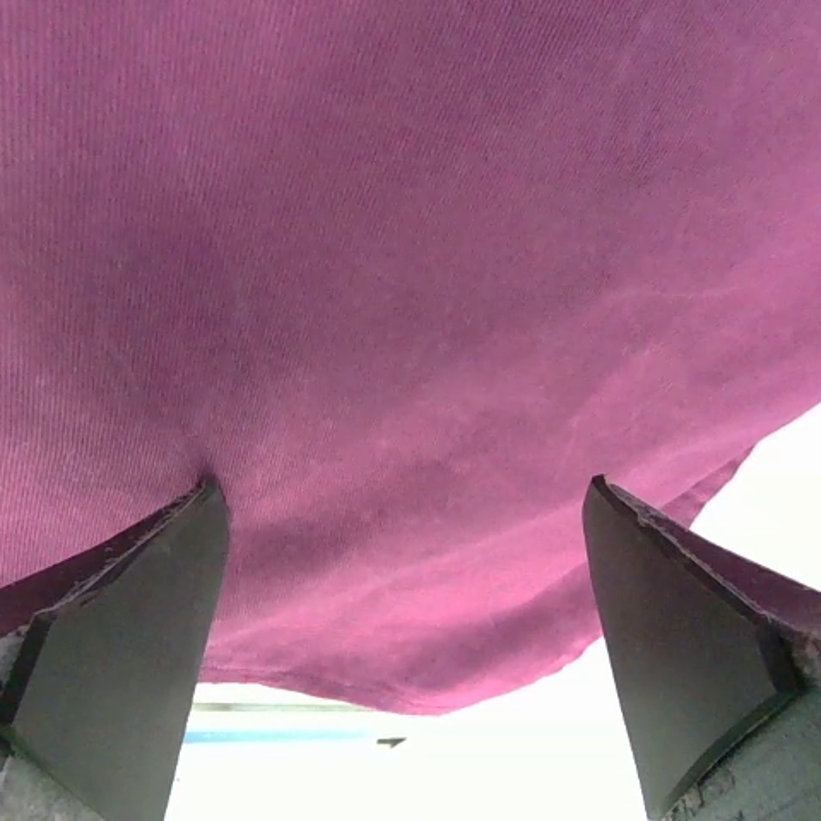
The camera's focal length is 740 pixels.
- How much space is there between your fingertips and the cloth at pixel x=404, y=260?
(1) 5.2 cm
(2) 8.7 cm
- 1
